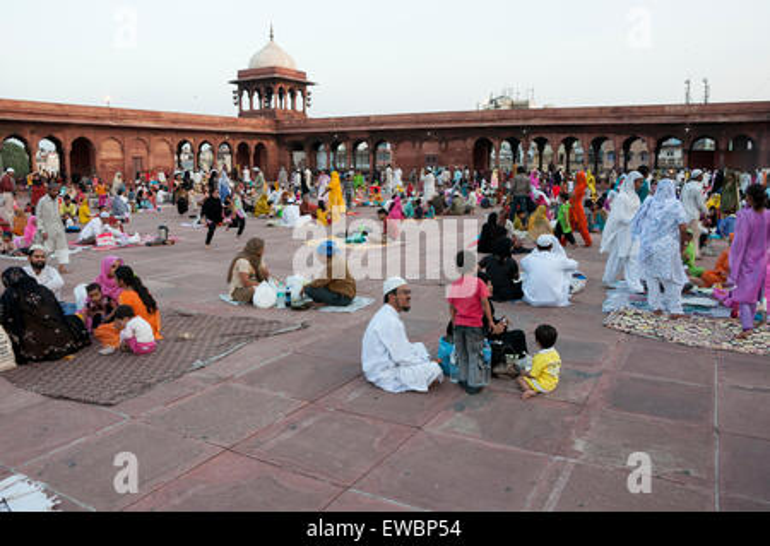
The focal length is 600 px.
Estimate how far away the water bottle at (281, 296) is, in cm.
577.7
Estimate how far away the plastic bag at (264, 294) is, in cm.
574.2
